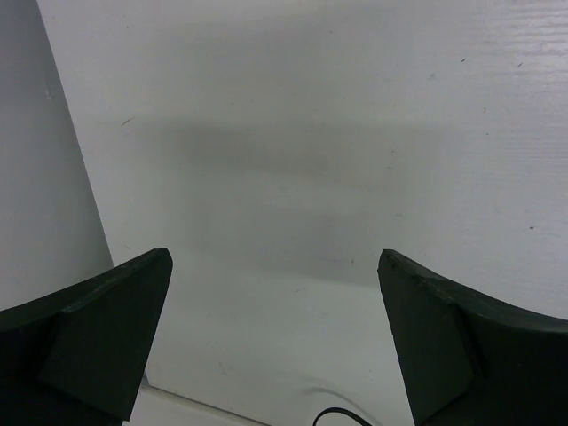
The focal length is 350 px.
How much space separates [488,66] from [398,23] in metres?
0.044

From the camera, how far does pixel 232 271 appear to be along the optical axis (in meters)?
0.250

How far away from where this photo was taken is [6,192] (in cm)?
29.0

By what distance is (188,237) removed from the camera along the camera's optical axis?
9.99 inches

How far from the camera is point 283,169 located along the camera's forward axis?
0.668 ft

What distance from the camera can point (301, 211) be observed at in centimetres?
21.0

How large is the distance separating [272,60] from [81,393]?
16.4 cm

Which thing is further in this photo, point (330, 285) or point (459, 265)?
point (330, 285)

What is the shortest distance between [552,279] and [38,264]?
39.7 cm

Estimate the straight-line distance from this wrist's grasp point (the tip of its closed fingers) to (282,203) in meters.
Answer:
0.068

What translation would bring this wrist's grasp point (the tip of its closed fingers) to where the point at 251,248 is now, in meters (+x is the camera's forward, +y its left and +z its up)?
(0.086, 0.018, -0.004)

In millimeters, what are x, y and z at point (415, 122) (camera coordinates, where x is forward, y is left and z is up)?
(168, -63, 46)

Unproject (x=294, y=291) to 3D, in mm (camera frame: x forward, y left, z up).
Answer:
(237, -5, -50)

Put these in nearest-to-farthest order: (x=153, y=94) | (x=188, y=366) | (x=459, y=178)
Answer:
(x=459, y=178) < (x=153, y=94) < (x=188, y=366)

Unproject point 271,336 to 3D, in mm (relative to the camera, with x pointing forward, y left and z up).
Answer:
(262, 12, -90)

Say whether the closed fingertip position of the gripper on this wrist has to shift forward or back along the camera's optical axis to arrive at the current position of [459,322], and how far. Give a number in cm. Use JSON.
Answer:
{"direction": "back", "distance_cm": 7.0}

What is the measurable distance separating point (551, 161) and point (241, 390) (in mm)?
279

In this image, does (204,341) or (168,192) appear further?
(204,341)

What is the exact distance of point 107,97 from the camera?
0.231 m

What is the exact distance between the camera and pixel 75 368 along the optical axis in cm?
8.4

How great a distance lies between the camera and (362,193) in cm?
19.2

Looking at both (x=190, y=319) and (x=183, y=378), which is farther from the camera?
(x=183, y=378)

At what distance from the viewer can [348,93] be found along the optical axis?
0.174 metres

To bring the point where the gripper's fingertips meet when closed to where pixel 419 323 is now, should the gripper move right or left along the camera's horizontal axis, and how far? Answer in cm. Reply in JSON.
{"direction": "right", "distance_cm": 4.6}

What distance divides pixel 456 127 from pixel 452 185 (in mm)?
28

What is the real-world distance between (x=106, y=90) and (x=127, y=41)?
0.126 ft

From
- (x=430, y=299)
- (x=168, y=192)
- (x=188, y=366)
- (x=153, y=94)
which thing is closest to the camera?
(x=430, y=299)
